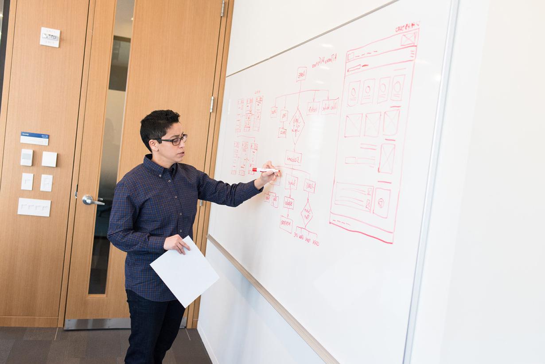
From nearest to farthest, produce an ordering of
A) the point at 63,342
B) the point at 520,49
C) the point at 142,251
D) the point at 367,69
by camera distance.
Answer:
the point at 520,49 < the point at 367,69 < the point at 142,251 < the point at 63,342

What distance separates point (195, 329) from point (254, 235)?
1.66 m

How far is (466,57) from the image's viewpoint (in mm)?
1041

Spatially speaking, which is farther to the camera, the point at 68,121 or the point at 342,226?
the point at 68,121

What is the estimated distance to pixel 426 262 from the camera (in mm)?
1121

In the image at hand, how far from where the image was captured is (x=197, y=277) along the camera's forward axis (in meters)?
2.13

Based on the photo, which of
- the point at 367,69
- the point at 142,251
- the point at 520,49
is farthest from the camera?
the point at 142,251

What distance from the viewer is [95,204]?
3281mm

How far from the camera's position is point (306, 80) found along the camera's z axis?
1.86 meters

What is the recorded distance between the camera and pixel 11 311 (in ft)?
10.4

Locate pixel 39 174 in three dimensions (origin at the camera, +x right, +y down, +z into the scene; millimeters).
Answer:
(-1724, -52, 3145)

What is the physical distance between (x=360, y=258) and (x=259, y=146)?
115 centimetres

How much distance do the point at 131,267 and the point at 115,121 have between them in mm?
1513

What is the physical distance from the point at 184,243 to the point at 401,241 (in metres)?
1.19

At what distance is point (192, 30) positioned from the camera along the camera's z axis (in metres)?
3.40

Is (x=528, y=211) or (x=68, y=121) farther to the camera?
(x=68, y=121)

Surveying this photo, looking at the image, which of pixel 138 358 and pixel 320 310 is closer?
pixel 320 310

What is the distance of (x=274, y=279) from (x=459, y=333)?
108 cm

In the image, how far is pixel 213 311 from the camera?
3135 millimetres

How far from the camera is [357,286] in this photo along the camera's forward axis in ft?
4.51

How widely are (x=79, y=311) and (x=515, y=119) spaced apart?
328cm

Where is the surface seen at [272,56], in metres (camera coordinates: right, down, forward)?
(0.00, -0.69, 2.32)

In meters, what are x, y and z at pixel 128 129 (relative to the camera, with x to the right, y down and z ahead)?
(-1.12, -0.41, 3.30)
